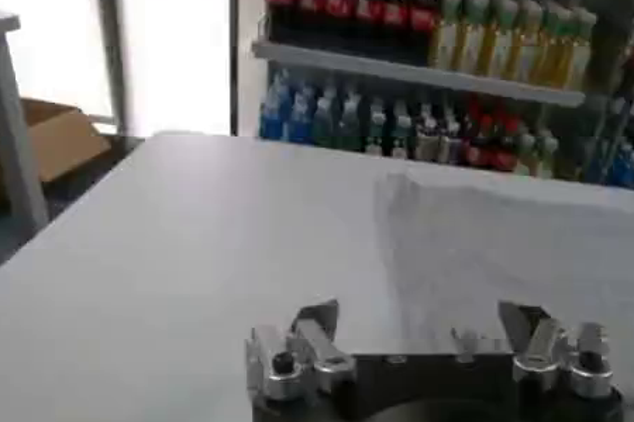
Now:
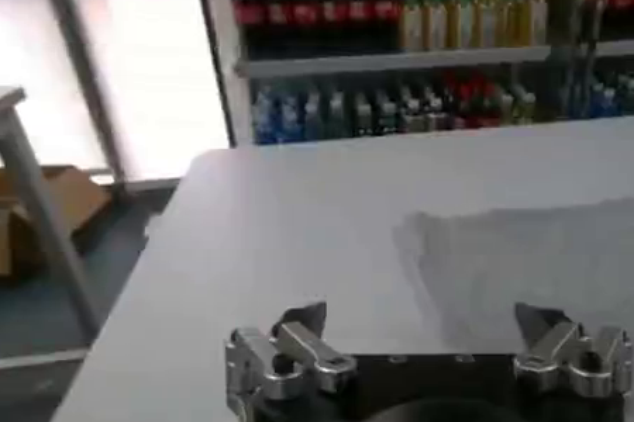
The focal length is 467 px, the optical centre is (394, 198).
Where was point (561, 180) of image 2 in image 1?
[558, 253]
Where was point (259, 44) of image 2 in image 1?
[284, 27]
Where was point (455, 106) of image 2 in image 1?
[473, 134]
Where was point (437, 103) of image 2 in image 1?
[455, 127]
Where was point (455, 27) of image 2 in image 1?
[490, 53]
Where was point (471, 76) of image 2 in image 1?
[496, 107]
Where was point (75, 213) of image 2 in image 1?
[66, 155]
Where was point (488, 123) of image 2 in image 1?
[504, 159]
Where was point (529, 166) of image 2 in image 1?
[525, 227]
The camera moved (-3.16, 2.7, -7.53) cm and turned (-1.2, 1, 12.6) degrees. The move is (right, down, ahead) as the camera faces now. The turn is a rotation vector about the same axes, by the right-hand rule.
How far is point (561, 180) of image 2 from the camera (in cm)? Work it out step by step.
Same point in image 1: (558, 253)
Lens distortion: small
With the camera's turn undone = (558, 253) rotated by (1.2, -1, -12.6) degrees = (556, 207)
Parallax in y = 207 - 180 = 27 px
Pixels from centre = 207 - 198 = 9 px
Depth = (focal length * move down - pixels from centre * move ahead) / parallax = (467 * 2.7 - 9 * (-7.53)) / 27 = (1260.9 - (-67.77)) / 27 = 1328.67 / 27 = 49.2 cm
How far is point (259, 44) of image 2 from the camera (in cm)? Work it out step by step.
Same point in image 1: (284, 27)
Lens distortion: small
With the camera's turn undone = (284, 27) rotated by (1.2, -1, -12.6) degrees = (238, 44)
Parallax in x = 238 - 259 = -21 px
Pixels from centre = 238 - 394 = -156 px
Depth = (focal length * move right - pixels from centre * move ahead) / parallax = (467 * (-3.16) - (-156) * (-7.53)) / (-21) = (-1475.72 - 1174.68) / (-21) = -2650.4 / (-21) = 126.2 cm
